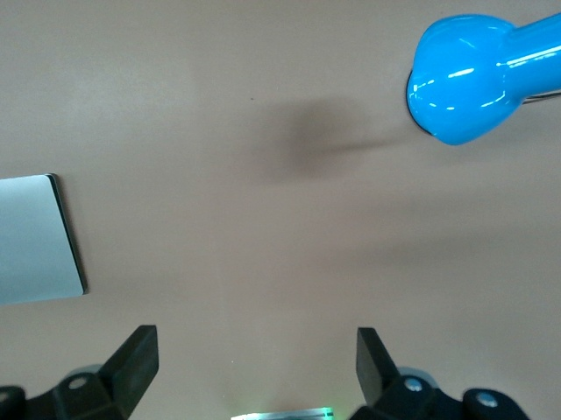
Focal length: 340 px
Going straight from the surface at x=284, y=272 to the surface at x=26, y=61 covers 515 mm.
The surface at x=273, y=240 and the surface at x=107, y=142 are 307 mm apart.
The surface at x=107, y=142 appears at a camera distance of 532 mm.
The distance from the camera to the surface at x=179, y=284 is 586 mm.
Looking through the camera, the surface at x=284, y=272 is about 585 mm away.
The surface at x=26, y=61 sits 504 mm from the camera.
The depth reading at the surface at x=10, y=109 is 518 mm.
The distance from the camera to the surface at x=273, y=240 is 572 mm.
